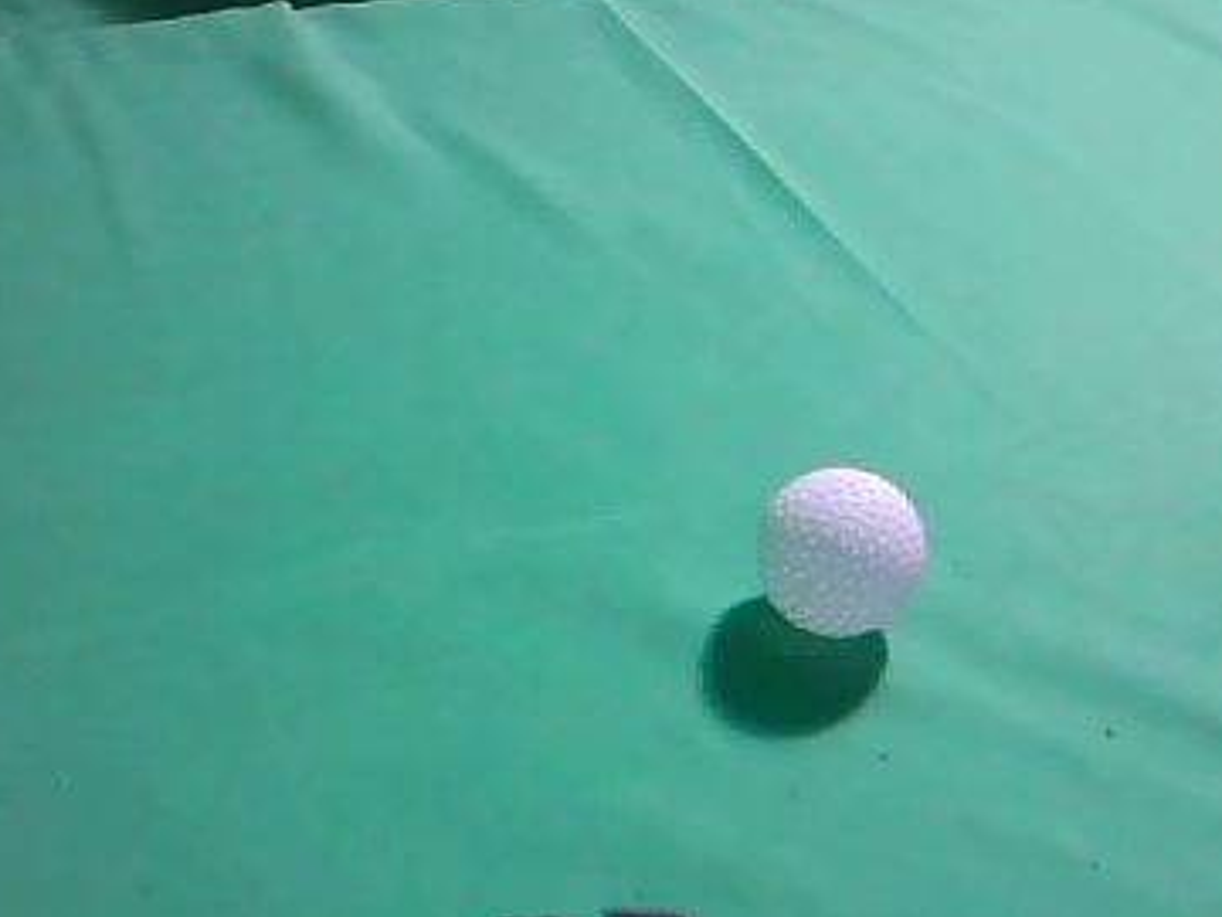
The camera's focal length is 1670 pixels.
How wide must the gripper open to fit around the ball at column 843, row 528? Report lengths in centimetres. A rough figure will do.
4
